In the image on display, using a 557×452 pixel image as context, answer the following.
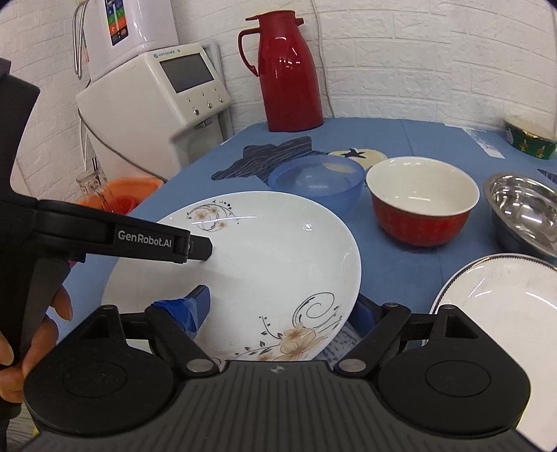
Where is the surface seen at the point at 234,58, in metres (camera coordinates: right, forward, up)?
(-0.122, 0.607, 0.467)

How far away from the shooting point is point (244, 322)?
0.479 ft

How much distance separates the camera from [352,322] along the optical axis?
0.115 metres

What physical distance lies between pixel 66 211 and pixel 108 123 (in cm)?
71.4

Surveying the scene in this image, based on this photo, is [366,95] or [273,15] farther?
[366,95]

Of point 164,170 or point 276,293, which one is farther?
point 164,170

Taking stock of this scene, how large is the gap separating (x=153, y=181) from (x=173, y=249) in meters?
0.613

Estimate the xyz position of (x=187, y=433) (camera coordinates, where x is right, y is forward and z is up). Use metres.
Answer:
(-0.017, 0.034, -0.038)

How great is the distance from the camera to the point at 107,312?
75 millimetres

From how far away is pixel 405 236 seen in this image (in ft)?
0.646

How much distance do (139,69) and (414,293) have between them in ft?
2.145

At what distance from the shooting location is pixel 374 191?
0.719ft

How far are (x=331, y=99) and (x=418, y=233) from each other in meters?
0.528

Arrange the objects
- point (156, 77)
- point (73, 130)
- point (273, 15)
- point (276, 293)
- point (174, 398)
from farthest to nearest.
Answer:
point (73, 130)
point (156, 77)
point (273, 15)
point (276, 293)
point (174, 398)

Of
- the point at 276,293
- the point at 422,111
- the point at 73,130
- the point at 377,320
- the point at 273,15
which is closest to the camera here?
the point at 377,320

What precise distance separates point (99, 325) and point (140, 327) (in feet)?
0.052

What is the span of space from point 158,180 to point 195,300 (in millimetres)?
619

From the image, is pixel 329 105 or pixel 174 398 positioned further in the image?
pixel 329 105

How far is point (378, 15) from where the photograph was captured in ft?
1.366

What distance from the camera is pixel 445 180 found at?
0.221 m

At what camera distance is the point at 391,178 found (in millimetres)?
242

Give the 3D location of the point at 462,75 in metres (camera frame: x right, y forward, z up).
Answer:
(0.438, 0.419, 0.358)

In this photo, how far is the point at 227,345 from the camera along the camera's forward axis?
5.32 inches
